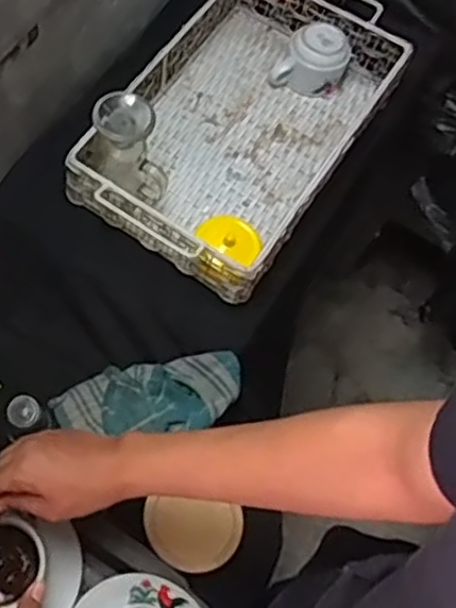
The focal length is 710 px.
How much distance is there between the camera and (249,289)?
2.566 feet

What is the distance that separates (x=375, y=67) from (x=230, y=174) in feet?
0.796

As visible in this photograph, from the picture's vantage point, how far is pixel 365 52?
92.4cm

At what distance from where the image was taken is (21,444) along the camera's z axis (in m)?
0.608

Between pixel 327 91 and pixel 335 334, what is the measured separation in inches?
27.41

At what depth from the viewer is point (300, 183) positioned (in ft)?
2.896

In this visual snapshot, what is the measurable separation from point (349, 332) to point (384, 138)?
1.706 feet

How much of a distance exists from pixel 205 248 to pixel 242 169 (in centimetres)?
17.1

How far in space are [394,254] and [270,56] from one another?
71.5 centimetres

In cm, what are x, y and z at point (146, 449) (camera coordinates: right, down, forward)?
(-6.8, 11.5, 58.4)

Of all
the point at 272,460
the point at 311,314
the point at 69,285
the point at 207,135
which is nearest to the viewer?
the point at 272,460

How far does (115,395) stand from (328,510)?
0.310 meters

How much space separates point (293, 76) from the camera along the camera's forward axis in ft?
2.956

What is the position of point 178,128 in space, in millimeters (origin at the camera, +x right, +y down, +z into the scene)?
(-65, -225, 892)

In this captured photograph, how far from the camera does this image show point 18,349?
0.804m

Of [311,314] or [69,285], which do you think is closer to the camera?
[69,285]

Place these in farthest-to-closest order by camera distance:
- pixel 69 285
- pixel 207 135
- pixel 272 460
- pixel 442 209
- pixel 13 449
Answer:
pixel 442 209, pixel 207 135, pixel 69 285, pixel 13 449, pixel 272 460

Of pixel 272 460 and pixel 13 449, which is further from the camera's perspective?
pixel 13 449

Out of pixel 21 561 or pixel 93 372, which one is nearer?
pixel 21 561

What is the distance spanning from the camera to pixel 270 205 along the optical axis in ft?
2.841

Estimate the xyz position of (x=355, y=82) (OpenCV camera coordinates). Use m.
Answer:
(0.162, -0.292, 0.946)

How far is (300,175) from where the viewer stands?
88.7 cm

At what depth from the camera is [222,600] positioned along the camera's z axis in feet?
2.812
